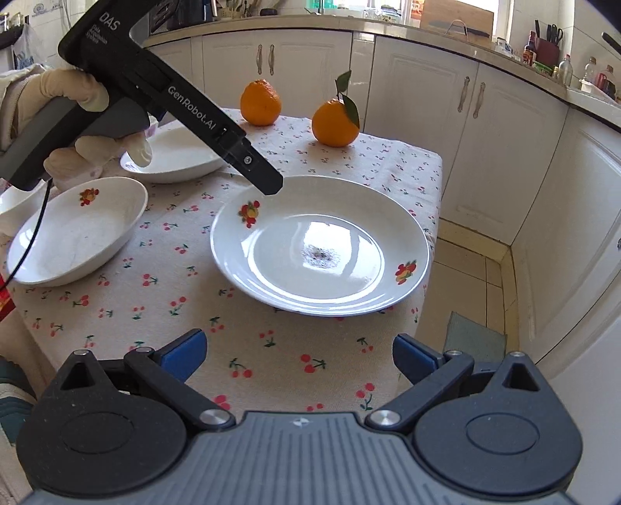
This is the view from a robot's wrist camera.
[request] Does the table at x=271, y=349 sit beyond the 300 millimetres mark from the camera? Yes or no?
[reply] No.
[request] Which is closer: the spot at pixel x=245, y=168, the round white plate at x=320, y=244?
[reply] The spot at pixel x=245, y=168.
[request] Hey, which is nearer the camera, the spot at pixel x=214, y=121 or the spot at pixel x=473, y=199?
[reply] The spot at pixel x=214, y=121.
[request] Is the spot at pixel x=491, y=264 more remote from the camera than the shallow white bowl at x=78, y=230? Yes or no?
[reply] Yes.
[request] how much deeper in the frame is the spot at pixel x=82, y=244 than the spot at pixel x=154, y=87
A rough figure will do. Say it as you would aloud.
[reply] One hundred twenty-four millimetres.
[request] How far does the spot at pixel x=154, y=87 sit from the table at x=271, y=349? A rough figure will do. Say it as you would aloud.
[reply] One hundred eighty millimetres.
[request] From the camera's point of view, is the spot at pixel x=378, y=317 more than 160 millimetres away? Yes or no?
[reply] Yes.
